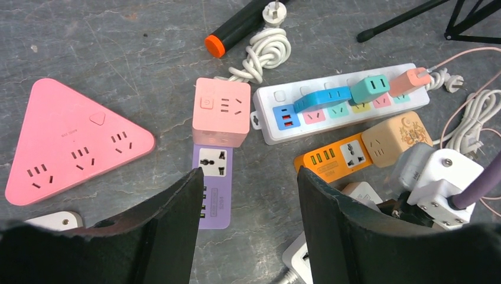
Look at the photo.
If a vertical crop line were drawn between the white socket block at pixel [341, 115] and the pink triangular socket block at pixel [78, 140], which side, left or right, should you keep to retain the white socket block at pixel [341, 115]?
(a) left
(b) right
=> b
Compared with panning right, does panning the camera left carry more or less chance of the white socket block at pixel [341, 115] blocking the middle of the view?
(a) more
(b) less
=> b
Moving the pink triangular socket block at pixel [78, 140] only sideways to close the gap with the pink cube at pixel [221, 107], does it go right or left?
(a) right
(b) left
=> a
